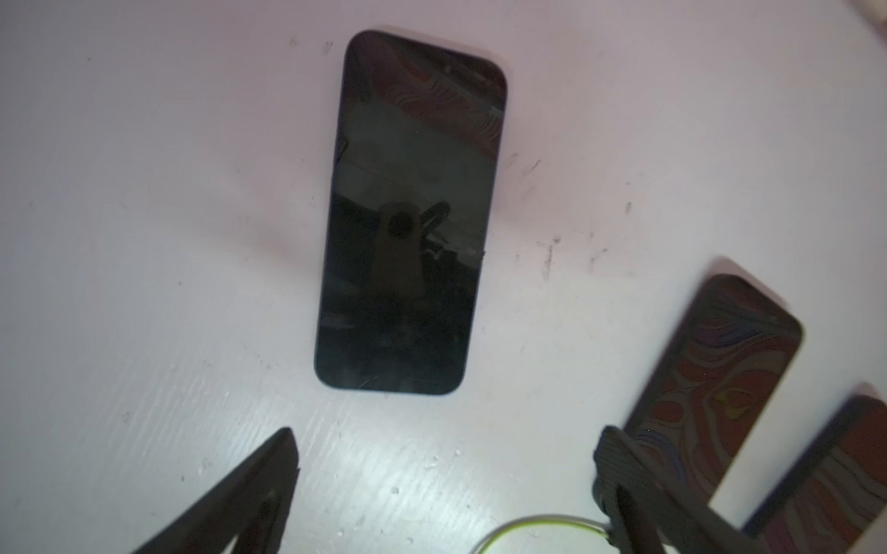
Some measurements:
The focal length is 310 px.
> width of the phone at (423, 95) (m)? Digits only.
0.070
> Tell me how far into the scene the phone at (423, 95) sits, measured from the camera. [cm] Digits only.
13.3
